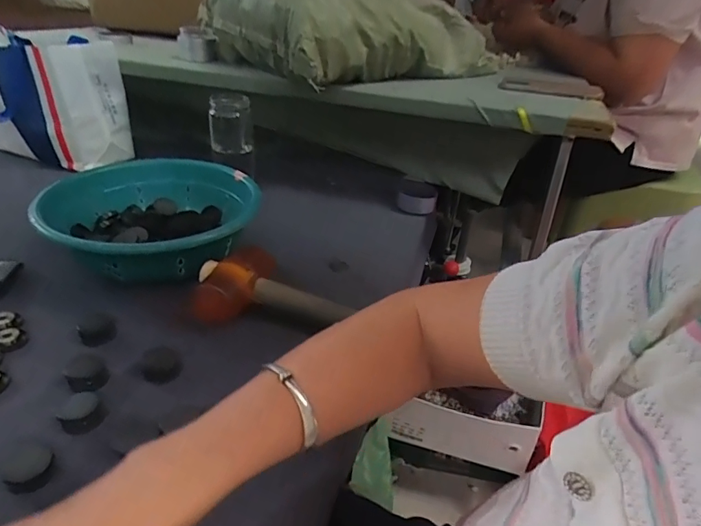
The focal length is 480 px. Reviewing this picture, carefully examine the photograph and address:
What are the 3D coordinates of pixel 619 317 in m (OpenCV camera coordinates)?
(0.124, 0.025, 0.220)

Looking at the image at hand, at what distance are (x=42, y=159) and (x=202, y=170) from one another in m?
0.396

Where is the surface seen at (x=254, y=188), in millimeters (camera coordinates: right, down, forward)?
(-131, -101, 652)

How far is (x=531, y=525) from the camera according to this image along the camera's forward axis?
236 millimetres

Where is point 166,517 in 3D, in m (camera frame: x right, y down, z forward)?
(-0.091, 0.126, 0.237)

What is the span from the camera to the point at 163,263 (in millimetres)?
556

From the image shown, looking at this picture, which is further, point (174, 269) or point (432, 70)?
point (432, 70)

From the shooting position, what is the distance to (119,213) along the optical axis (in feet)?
2.239

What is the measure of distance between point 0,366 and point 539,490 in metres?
0.491

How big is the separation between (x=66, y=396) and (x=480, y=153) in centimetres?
70.9

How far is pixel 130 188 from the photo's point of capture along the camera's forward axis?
69.8 cm

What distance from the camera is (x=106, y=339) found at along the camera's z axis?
0.503 m

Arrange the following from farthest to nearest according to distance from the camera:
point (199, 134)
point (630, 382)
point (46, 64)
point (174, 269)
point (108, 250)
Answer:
1. point (199, 134)
2. point (46, 64)
3. point (174, 269)
4. point (108, 250)
5. point (630, 382)

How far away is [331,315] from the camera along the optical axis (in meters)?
0.530

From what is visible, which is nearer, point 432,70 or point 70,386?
point 70,386

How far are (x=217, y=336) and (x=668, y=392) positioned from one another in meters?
0.415

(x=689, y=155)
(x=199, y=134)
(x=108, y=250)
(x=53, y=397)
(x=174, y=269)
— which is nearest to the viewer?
(x=53, y=397)

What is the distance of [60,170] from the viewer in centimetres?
86.8

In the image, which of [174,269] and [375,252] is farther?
[375,252]

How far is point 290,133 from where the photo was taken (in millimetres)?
974

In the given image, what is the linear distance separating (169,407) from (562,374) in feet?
1.090

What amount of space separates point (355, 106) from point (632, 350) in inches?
26.19

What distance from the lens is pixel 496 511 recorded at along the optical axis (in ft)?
0.891
